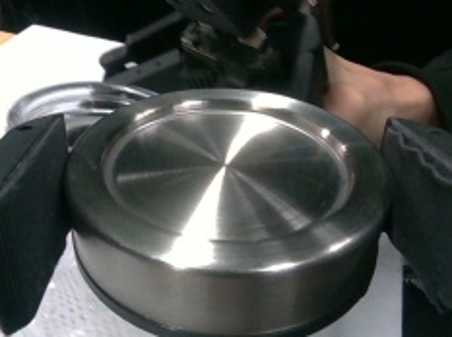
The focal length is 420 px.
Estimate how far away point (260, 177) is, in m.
0.103
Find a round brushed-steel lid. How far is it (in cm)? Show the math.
Location: (227, 196)
Endpoints: (74, 217), (383, 217)
Size in the image = 383 - 74 = 309 px
Real size: about 6.6 cm
Distance from the camera = focal length * real size / size in the image = 420 * 6.6 / 309 = 9.0 cm
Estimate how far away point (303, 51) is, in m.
0.172
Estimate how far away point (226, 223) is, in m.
0.092
